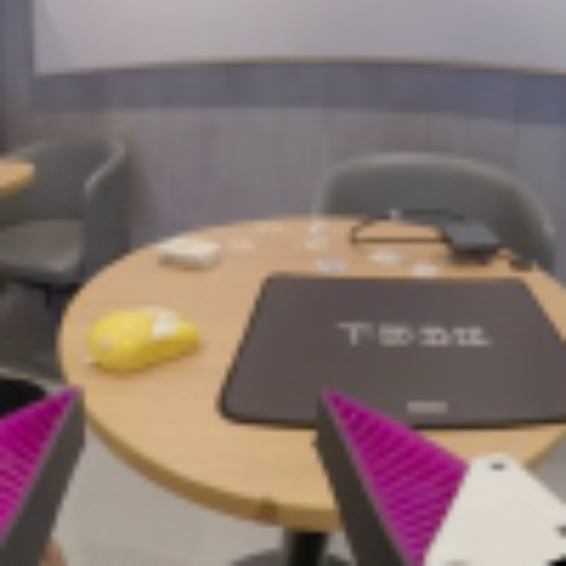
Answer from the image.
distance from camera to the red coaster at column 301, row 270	Not in frame.
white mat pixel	No white mat in this image.
